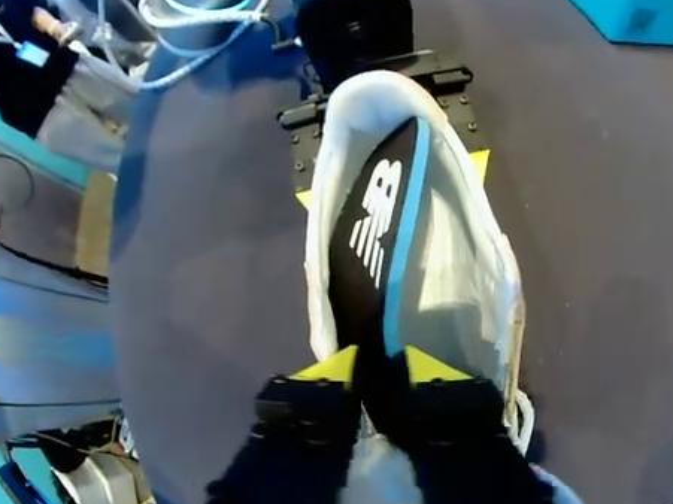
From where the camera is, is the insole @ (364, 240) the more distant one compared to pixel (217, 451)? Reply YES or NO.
NO.

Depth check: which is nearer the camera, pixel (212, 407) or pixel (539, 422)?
Pixel (539, 422).

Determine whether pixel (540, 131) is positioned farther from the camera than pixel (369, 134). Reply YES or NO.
YES.

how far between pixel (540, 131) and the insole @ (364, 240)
8 inches.

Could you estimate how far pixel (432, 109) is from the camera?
5 inches.

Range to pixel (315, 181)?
6 inches.

